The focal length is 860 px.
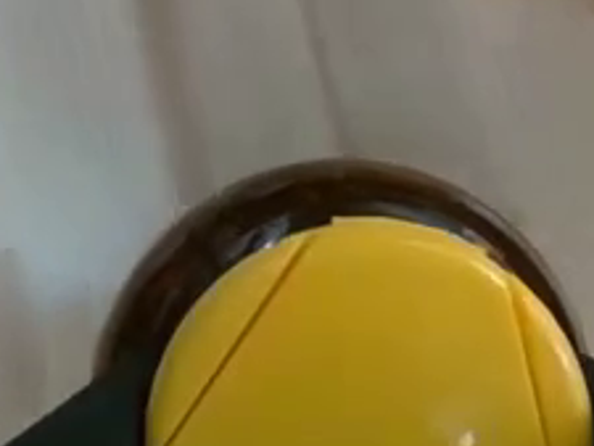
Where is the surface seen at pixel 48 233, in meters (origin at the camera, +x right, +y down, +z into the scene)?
(-0.064, 0.003, 0.222)

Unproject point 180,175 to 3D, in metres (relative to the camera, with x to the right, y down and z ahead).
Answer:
(-0.030, -0.012, 0.226)

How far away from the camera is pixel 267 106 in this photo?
0.23m

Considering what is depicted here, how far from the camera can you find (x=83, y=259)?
0.729 ft

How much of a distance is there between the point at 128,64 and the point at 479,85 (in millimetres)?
94

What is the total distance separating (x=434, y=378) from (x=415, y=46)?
16.7 cm

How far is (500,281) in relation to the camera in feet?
0.27

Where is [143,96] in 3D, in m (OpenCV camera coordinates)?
(-0.040, -0.033, 0.226)

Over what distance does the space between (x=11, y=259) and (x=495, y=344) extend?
0.545ft

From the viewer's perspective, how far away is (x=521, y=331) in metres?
0.08

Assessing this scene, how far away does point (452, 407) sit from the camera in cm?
8.0

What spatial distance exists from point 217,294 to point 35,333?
0.15m

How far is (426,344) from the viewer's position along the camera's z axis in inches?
3.19

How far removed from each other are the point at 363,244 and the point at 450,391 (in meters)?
0.02

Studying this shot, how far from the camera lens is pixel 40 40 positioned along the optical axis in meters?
0.22

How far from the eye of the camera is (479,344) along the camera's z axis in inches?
3.21

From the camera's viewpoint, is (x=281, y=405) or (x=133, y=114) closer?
(x=281, y=405)

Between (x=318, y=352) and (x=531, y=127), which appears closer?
(x=318, y=352)

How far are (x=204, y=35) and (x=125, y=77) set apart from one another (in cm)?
2.4

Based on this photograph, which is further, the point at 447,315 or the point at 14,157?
the point at 14,157

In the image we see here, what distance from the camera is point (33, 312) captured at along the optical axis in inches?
8.66
